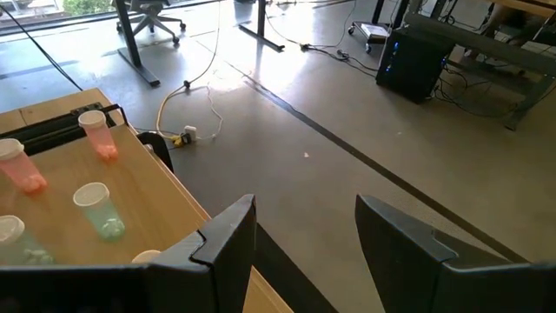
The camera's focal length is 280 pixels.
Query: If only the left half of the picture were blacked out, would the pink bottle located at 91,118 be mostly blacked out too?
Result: yes
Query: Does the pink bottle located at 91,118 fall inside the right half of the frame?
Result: no
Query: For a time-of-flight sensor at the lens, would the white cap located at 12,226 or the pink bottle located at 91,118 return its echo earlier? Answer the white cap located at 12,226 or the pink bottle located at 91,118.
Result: the white cap
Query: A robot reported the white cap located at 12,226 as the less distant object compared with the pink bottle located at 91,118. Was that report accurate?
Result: yes
